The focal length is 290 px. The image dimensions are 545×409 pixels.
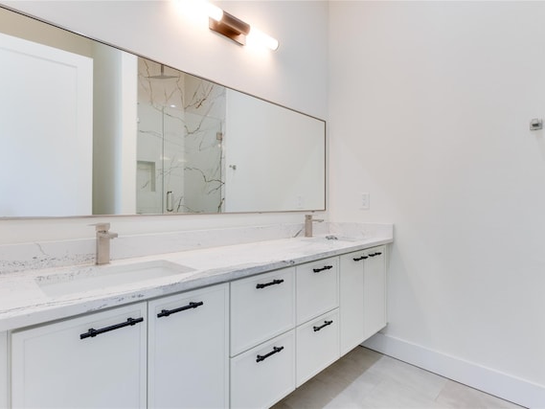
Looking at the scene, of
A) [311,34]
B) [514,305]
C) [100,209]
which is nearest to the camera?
[100,209]

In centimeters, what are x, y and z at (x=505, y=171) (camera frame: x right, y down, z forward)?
(132, -19, 160)

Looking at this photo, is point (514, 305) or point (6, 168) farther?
point (514, 305)

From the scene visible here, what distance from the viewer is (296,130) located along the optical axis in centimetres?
225

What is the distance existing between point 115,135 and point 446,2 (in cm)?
213

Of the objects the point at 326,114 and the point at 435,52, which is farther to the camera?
the point at 326,114

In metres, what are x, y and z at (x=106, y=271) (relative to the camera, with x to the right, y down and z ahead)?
(-0.64, 0.26, 1.17)

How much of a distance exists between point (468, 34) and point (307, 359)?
2.11m

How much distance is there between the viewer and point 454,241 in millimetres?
1799

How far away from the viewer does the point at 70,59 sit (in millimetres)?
1227

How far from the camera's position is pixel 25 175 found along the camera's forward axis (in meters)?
1.13

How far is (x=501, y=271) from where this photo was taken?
5.32 feet

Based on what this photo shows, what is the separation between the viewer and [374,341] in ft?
7.08

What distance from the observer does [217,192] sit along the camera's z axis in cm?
175

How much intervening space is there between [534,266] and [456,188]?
1.89ft

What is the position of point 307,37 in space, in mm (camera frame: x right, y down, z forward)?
(284, -1320, 2302)

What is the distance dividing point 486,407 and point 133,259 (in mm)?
1976

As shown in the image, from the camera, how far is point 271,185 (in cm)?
208

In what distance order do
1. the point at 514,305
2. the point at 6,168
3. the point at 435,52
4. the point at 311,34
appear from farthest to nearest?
the point at 311,34
the point at 435,52
the point at 514,305
the point at 6,168

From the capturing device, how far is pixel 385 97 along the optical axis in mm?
2103

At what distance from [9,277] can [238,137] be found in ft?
4.20

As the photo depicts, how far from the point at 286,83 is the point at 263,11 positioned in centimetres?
48
